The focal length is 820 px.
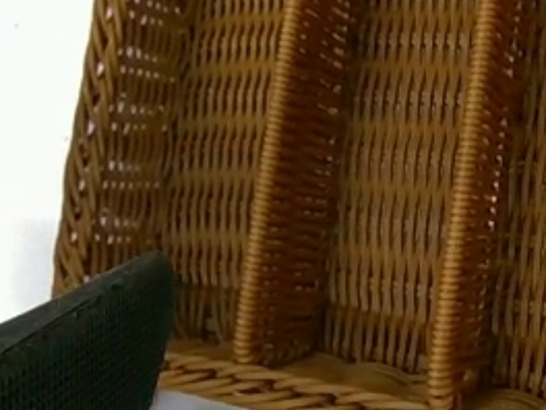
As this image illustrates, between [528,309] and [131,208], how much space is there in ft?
0.640

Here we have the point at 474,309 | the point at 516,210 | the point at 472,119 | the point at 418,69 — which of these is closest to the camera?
the point at 472,119

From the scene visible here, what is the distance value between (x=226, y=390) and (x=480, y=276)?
113 millimetres

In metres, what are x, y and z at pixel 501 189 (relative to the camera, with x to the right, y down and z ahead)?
(0.095, -0.006, 0.329)

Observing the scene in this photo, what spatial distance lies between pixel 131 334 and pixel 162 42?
11.62 inches

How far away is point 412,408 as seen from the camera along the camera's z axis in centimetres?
30.3

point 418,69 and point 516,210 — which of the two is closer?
point 516,210

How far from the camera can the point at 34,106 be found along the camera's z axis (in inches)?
19.47

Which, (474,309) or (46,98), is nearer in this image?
(474,309)

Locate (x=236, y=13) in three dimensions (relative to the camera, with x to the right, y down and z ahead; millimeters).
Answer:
(-17, -97, 418)

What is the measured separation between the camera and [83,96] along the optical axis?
0.393 m

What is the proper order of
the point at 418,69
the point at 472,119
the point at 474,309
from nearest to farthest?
the point at 472,119
the point at 474,309
the point at 418,69

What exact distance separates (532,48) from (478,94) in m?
0.062

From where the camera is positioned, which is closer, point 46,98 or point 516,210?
point 516,210

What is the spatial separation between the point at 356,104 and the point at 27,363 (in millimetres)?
289

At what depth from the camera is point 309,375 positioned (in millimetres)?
333

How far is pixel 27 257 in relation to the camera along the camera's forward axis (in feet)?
1.598

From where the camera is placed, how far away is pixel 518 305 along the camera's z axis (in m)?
0.331

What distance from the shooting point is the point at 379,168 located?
1.224ft

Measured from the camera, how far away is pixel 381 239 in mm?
371

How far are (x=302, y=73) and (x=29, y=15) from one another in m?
0.222

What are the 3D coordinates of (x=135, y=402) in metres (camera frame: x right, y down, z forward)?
(-0.021, 0.032, 0.140)

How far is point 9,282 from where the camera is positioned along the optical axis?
19.41 inches
